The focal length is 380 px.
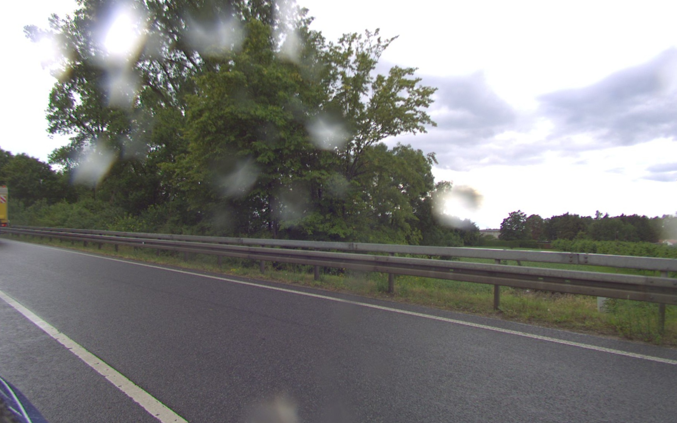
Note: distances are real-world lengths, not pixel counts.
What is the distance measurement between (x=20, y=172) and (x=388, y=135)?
49179 mm

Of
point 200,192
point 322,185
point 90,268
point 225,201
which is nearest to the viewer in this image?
point 90,268

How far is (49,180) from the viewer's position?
147 ft

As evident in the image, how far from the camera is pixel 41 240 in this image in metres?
23.7

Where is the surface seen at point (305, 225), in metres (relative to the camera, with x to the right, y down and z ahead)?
(-1.11, 0.45, 12.95)

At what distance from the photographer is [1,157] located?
47.4 meters

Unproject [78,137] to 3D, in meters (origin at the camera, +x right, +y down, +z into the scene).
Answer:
(-30.42, -8.50, 43.89)

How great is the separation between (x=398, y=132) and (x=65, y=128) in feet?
143

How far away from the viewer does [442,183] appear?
31698mm

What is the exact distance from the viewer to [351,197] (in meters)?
13.0

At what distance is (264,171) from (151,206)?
12.6 m

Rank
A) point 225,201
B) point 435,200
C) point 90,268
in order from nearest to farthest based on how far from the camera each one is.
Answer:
point 90,268 < point 225,201 < point 435,200

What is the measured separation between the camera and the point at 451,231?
32123 millimetres

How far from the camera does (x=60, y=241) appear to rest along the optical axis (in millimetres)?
21383

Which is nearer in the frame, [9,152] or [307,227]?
[307,227]

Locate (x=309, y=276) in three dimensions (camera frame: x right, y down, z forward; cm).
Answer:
(-102, 225, 1371)

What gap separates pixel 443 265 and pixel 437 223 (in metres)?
25.4

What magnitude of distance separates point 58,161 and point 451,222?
45310 mm

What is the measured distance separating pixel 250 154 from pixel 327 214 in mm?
3497

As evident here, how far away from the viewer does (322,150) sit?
14.7 metres

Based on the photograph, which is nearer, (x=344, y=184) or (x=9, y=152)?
(x=344, y=184)

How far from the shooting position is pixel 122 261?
12804mm
